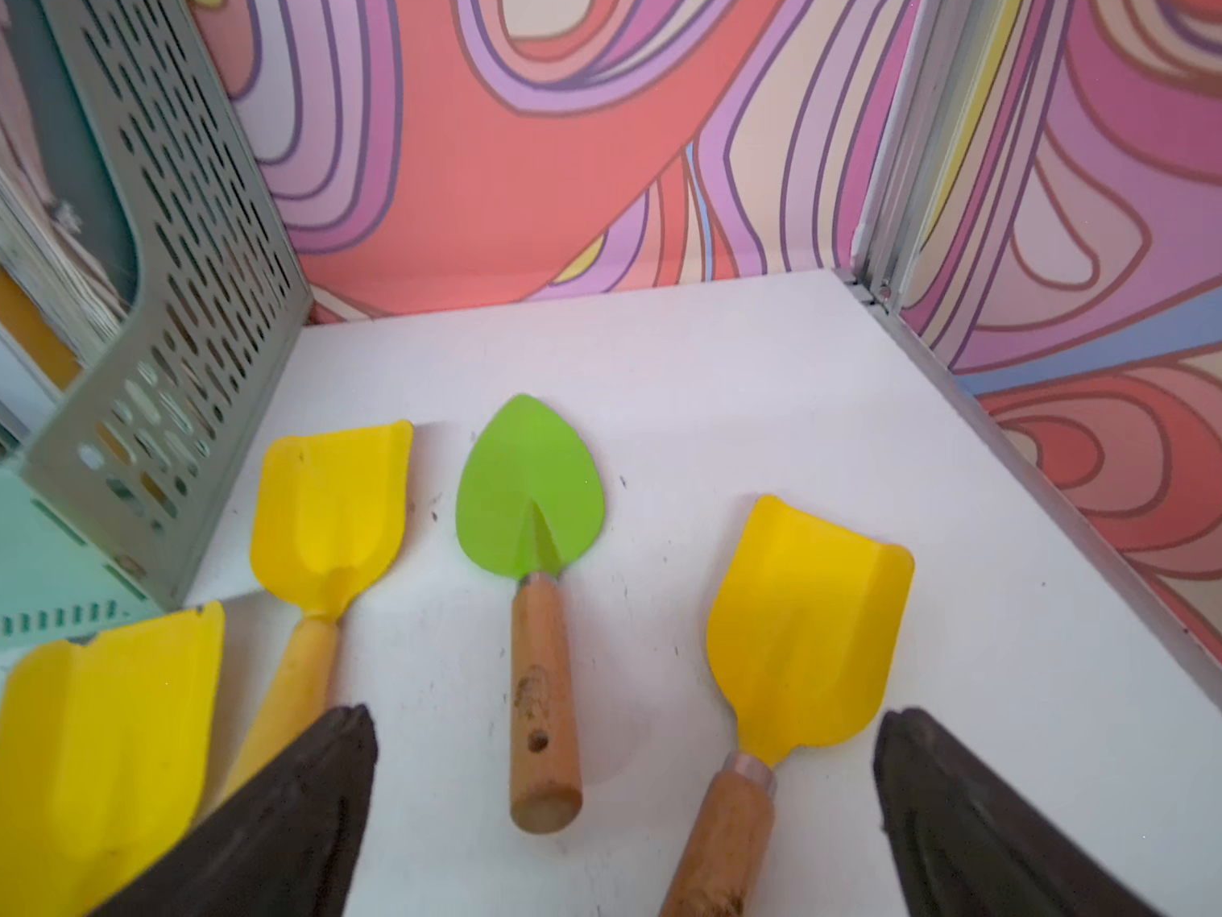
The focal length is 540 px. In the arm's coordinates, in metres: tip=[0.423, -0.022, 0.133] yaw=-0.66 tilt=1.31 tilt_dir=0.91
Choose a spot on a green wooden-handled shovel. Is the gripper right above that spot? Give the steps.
Green wooden-handled shovel: pixel (530, 493)
Spot straight below the gripper: (636, 893)
Error right in the image ≈ -0.056 m
Error up in the image ≈ 0.150 m
Image right, in the arm's axes = (cos(yaw), sin(yaw)) = (cos(-0.66), sin(-0.66)) = (0.790, -0.613)
Image up, in the arm's axes = (-sin(yaw), cos(yaw)) = (0.613, 0.790)
Move = error right × image right + error up × image up = -0.056 × (0.790, -0.613) + 0.150 × (0.613, 0.790) = (0.048, 0.153) m
Target = tip + move = (0.423, -0.022) + (0.048, 0.153) = (0.471, 0.131) m
Distance to move = √(0.048² + 0.153²) = 0.160 m
Lined up (within 0.02 m)? 0.160 ≥ 0.02, so no
